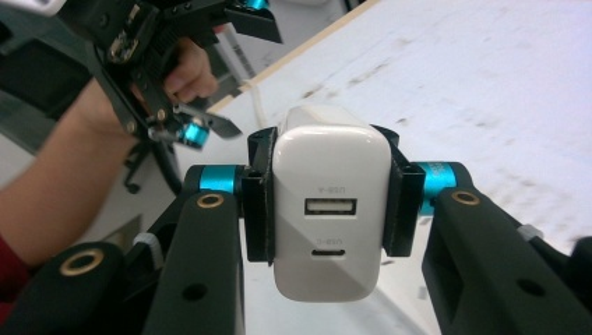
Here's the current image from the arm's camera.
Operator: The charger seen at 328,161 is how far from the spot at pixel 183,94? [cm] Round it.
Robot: 20 centimetres
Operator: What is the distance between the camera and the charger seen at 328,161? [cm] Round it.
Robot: 9 centimetres
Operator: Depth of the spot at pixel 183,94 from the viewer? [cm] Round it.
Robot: 25 centimetres
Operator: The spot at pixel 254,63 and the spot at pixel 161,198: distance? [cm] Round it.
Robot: 104 centimetres
